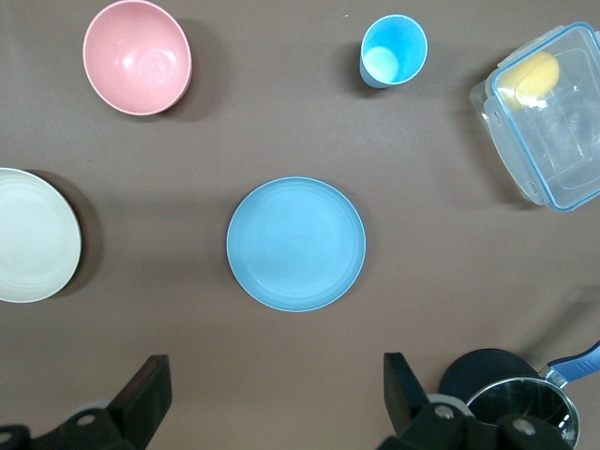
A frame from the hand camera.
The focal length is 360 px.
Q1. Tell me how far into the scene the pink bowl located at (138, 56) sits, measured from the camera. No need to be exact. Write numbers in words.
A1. Forty-nine centimetres.

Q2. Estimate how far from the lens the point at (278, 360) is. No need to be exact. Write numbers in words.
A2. Fifty-eight centimetres.

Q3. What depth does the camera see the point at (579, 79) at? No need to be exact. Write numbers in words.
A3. Forty-four centimetres.

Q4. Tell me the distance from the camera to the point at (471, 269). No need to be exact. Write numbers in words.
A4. Fifty-five centimetres.

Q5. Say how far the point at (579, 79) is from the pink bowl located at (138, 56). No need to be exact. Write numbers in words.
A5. Fifty-six centimetres.

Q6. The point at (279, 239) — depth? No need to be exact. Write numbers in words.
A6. Fifty-four centimetres.

